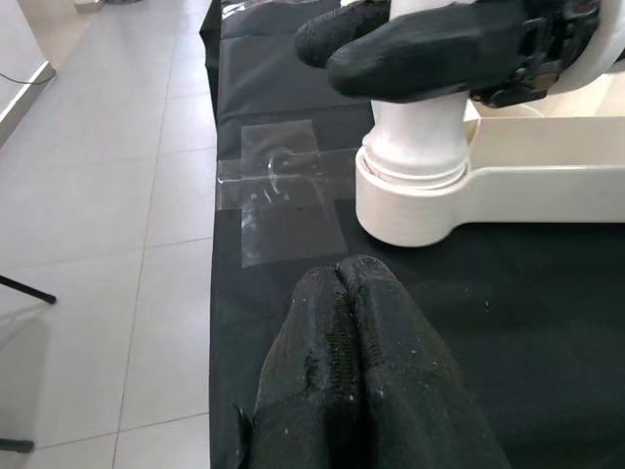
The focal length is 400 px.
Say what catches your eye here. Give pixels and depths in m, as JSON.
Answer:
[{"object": "socket", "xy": [410, 200], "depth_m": 0.203}]

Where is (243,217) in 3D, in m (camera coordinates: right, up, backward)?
(-0.046, 0.010, -0.256)

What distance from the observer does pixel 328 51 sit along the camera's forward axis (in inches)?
7.14

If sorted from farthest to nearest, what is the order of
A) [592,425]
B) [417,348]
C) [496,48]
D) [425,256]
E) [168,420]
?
[168,420]
[425,256]
[592,425]
[496,48]
[417,348]

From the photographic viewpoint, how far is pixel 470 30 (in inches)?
4.60

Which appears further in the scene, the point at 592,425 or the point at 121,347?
the point at 121,347

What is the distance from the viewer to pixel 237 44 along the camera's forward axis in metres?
0.461

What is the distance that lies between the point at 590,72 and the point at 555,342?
0.402ft

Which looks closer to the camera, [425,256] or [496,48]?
[496,48]

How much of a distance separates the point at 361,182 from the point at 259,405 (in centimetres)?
16.8

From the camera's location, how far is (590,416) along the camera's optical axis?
166 mm

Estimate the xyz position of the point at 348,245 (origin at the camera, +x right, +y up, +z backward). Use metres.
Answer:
(0.020, -0.007, -0.237)

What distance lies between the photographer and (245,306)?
0.203 meters

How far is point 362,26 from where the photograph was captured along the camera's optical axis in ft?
0.573

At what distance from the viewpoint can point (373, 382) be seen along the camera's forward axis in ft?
0.193

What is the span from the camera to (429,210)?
207 millimetres

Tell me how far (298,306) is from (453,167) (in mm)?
146

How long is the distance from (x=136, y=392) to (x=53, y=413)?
0.176 metres
